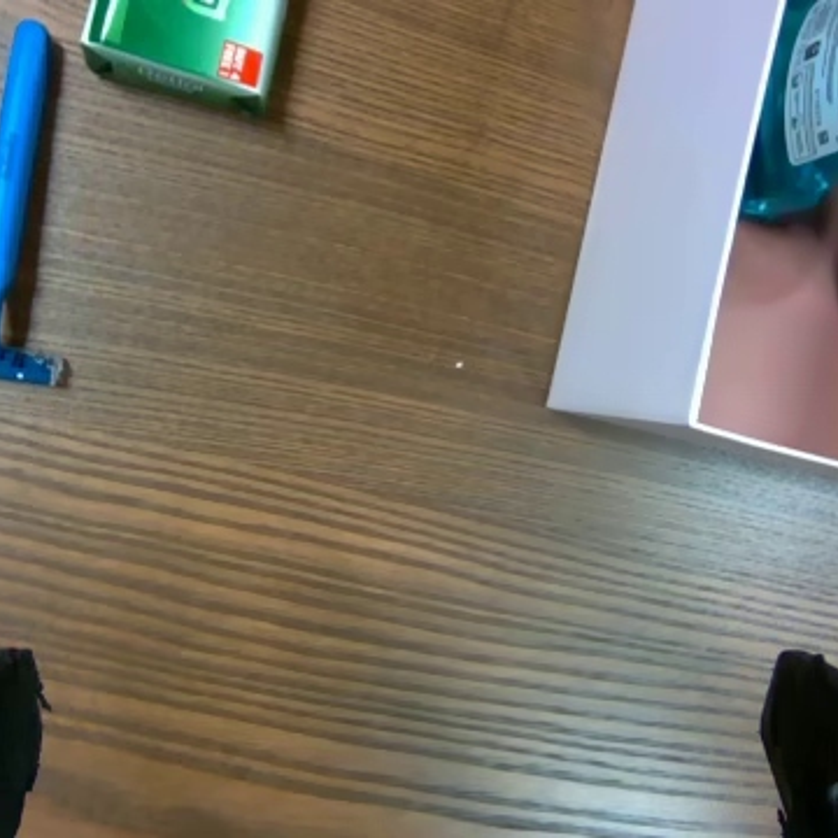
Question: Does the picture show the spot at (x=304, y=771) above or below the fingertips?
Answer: Below

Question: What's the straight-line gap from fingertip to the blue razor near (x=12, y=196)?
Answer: Roughly 21.3 centimeters

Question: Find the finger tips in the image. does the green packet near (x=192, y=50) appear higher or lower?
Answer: Higher

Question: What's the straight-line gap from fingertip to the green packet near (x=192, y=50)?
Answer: Roughly 21.2 centimeters

